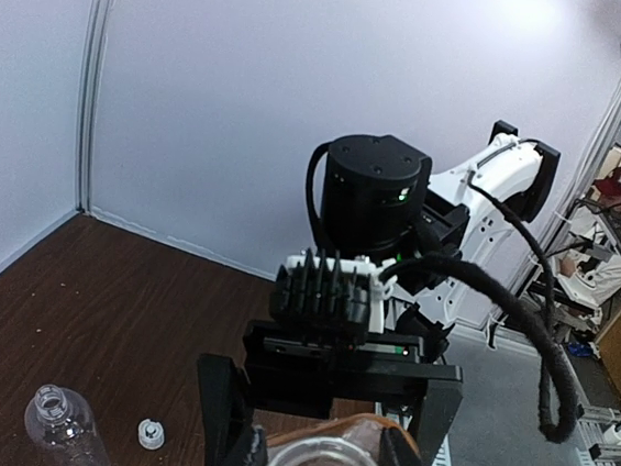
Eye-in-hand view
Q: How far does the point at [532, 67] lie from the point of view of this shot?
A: The depth is 54 cm.
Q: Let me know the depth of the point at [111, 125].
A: Its depth is about 71 cm.
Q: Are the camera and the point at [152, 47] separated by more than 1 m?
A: nope
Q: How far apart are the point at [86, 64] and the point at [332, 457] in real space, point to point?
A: My estimate is 83 cm.
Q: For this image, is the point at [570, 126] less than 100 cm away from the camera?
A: yep
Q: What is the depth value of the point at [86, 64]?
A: Depth: 62 cm.
